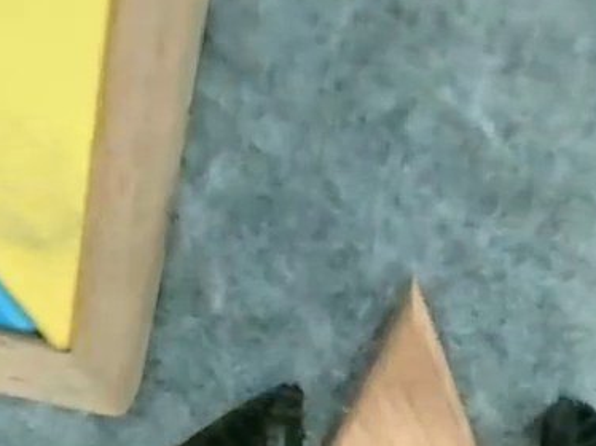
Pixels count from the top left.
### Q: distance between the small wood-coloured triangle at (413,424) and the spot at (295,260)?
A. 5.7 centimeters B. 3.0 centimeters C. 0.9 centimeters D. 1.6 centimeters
B

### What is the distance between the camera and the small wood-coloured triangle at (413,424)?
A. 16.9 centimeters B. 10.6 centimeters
B

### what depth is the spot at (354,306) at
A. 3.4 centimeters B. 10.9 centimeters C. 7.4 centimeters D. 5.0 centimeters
B

